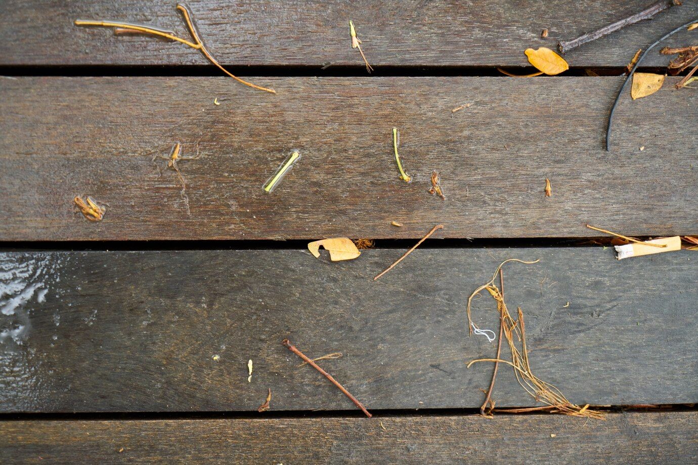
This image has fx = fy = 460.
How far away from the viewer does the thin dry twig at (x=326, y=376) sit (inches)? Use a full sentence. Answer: Looking through the camera, the thin dry twig at (x=326, y=376) is about 11.9 in away.
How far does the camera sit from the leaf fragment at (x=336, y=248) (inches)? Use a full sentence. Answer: The z-distance from the camera to the leaf fragment at (x=336, y=248) is 11.9 in.
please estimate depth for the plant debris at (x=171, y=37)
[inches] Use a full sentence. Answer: Relative to the camera, the plant debris at (x=171, y=37) sits at a depth of 11.8 in.
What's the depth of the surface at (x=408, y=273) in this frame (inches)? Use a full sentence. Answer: In this image, the depth of the surface at (x=408, y=273) is roughly 12.0 in.
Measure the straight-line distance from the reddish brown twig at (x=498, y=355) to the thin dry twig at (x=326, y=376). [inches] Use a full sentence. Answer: The direct distance between the reddish brown twig at (x=498, y=355) and the thin dry twig at (x=326, y=376) works out to 4.5 in.
